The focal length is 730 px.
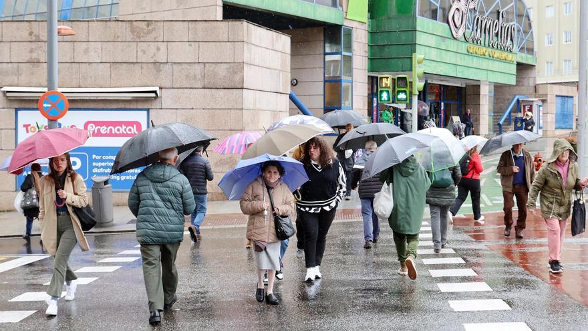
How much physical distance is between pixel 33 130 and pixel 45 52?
6.48 ft

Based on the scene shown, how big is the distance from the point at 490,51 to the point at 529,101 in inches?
207

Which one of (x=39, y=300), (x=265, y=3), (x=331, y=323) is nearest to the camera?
(x=331, y=323)

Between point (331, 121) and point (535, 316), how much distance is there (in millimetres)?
8625

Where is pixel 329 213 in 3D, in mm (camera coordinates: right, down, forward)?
(437, 588, 8969)

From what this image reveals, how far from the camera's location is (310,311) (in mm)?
7477

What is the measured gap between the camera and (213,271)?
989cm

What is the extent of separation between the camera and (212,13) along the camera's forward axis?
79.9 feet

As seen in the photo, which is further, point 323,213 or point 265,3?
point 265,3

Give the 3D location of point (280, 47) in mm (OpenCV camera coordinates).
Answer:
(-362, -3284, 20359)

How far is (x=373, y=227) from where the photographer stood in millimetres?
11961

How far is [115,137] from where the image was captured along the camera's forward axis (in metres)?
18.3

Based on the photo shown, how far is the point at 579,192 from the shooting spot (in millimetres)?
9477

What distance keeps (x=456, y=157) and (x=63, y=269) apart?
5.24m

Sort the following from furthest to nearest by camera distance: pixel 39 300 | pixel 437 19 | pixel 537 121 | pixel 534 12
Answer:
pixel 534 12, pixel 537 121, pixel 437 19, pixel 39 300

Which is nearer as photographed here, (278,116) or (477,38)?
(278,116)

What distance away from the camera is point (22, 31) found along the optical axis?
18281 mm

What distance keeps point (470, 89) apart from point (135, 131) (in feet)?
102

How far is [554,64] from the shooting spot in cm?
7762

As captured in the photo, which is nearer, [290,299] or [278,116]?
[290,299]

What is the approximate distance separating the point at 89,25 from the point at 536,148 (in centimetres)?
2543

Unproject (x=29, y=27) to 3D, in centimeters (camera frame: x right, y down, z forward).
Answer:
(-660, -343, 1827)

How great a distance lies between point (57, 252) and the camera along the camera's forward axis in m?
7.98
